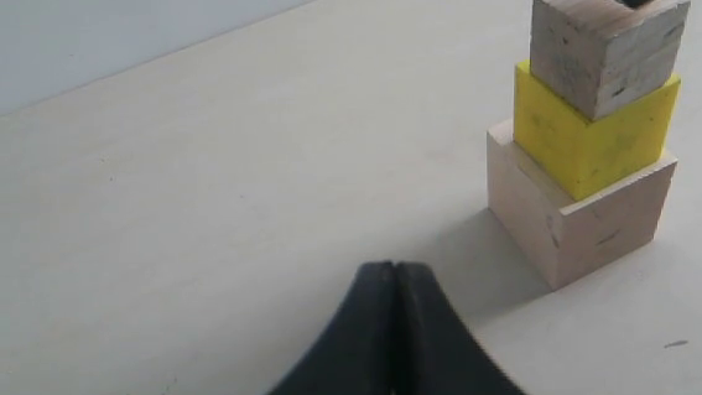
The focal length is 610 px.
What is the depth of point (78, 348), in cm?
40.2
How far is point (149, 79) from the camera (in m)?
0.598
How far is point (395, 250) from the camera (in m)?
0.425
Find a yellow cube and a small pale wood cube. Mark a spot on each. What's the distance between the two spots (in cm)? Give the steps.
Yellow cube: at (585, 154), depth ≈ 31.1 cm
Small pale wood cube: at (565, 235), depth ≈ 34.9 cm
Difference across the image ≈ 4.7 cm
Depth difference = 34.9 - 31.1 = 3.8 cm
Straight-line distance = √(difference across the image² + depth difference²) = √(4.7² + 3.8²) = 6.0 cm
